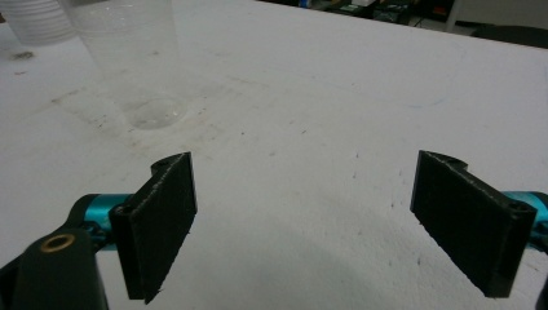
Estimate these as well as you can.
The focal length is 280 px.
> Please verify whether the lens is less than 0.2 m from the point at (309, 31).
nope
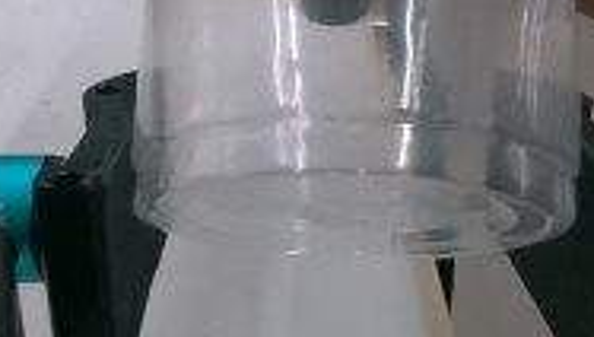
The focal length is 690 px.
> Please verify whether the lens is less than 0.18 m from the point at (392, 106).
yep
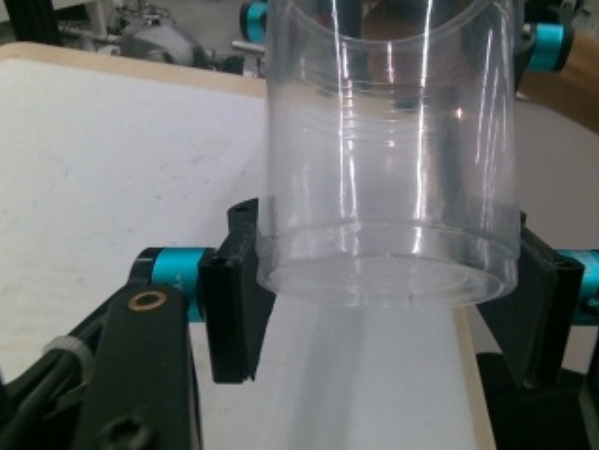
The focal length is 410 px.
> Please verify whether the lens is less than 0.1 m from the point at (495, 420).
nope
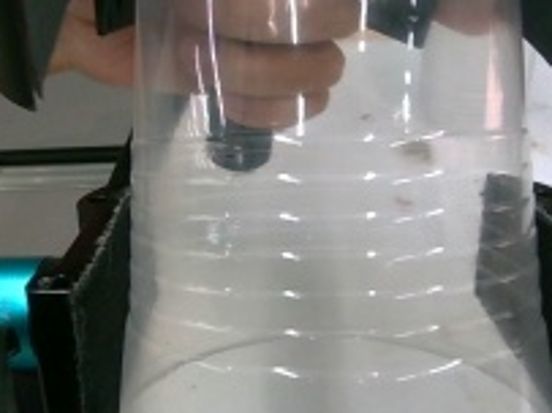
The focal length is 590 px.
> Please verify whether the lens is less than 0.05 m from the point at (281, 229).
nope
